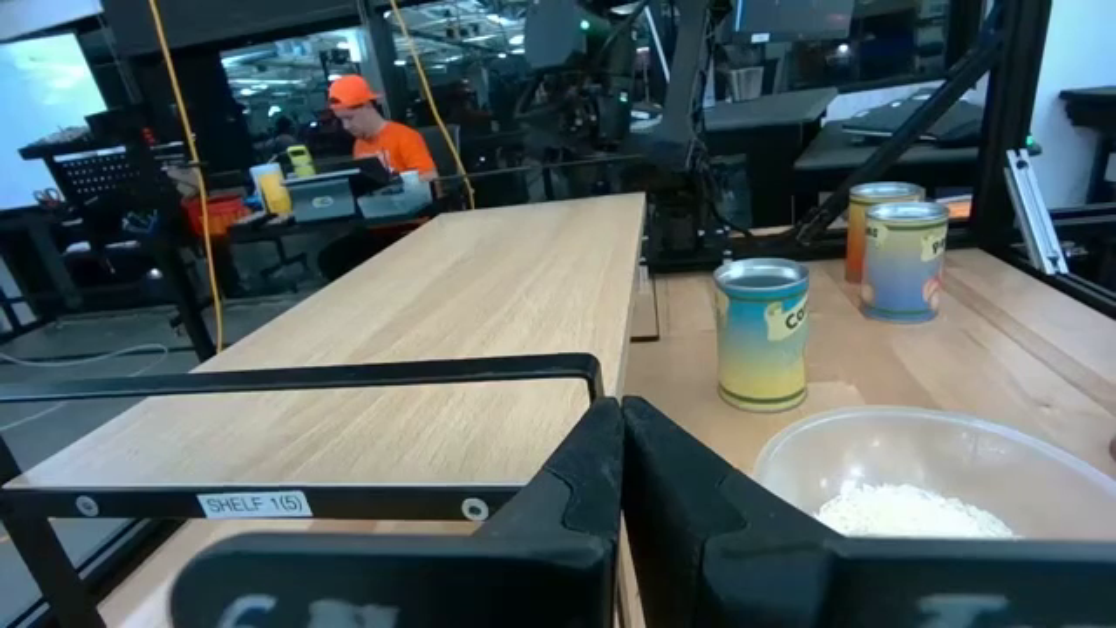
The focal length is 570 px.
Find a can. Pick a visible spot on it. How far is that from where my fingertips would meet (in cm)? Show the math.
Where the fingertips would meet: pixel (615, 418), depth ≈ 11.0 cm
Can: pixel (761, 285), depth ≈ 40.0 cm
Forward = object depth − fingertip depth = 40.0 − 11.0 = 29.0 cm
Right of the fingertips ≈ 13.0 cm
Down from the fingertips ≈ -4.3 cm
Distance = √(forward² + right² + down²) = √(29.0² + 13.0² + (-4.3)²) = 32.1 cm
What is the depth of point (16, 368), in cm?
302.2
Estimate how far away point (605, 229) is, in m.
0.400
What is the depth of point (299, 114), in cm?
336.0
